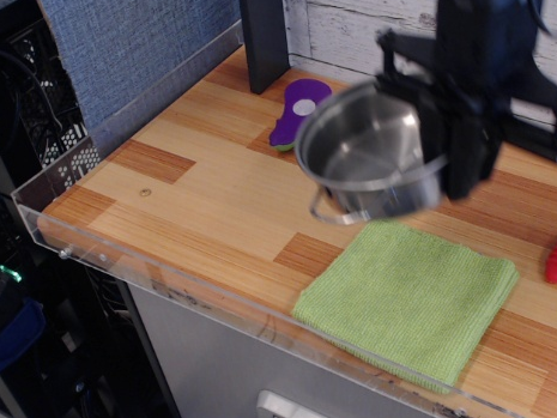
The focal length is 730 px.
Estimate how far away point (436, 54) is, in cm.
32.1
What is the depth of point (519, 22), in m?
0.314
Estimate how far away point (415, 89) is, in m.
0.348
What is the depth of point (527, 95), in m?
0.308
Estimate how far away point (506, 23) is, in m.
0.305
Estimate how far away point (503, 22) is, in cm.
30.3
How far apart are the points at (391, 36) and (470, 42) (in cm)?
5.5
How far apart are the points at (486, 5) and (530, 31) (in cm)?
4.3
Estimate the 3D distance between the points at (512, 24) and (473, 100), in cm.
4.2
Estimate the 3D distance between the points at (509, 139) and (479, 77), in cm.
3.3
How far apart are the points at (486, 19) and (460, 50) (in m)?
0.020
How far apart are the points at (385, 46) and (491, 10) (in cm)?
6.7
